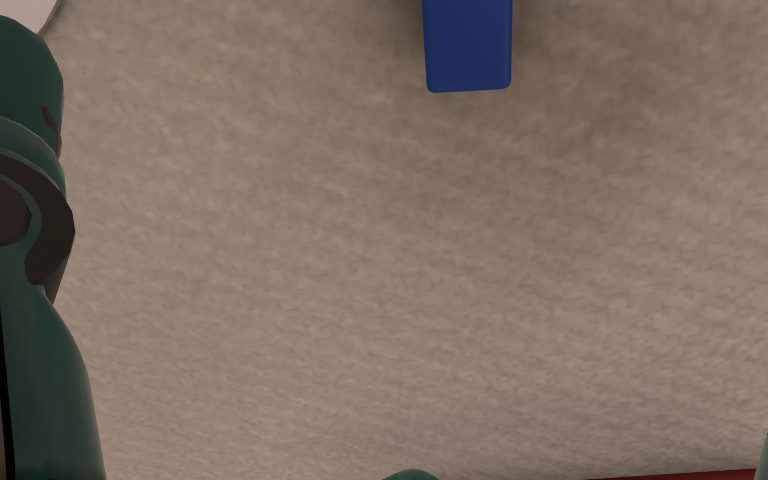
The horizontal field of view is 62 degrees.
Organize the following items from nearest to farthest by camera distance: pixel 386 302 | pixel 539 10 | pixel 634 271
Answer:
pixel 539 10 < pixel 634 271 < pixel 386 302

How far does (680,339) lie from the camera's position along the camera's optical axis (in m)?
0.344

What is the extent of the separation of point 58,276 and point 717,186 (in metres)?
0.278

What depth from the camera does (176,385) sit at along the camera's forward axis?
16.00 inches

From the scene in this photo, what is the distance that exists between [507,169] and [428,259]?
0.064 meters

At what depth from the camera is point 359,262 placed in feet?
1.076

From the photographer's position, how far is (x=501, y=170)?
0.287 m

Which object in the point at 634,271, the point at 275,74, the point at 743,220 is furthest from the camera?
the point at 634,271

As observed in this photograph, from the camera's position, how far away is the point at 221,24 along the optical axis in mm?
254

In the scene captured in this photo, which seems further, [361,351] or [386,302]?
[361,351]

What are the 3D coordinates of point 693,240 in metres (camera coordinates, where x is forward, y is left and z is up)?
(0.302, -0.145, 0.000)

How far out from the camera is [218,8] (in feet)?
0.822

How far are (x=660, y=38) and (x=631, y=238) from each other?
98 millimetres

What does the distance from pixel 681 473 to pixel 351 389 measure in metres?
0.224

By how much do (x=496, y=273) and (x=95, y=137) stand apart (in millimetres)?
201

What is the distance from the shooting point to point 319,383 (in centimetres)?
39.3

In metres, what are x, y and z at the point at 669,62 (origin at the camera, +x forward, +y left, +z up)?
(0.249, -0.110, 0.069)

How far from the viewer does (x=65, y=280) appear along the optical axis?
0.354m

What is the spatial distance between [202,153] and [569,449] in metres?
0.293

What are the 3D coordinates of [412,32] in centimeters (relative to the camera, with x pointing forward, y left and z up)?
(25.0, -1.1, 8.0)

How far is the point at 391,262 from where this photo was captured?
326mm

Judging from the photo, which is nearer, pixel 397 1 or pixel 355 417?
pixel 397 1

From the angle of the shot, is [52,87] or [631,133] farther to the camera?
[631,133]
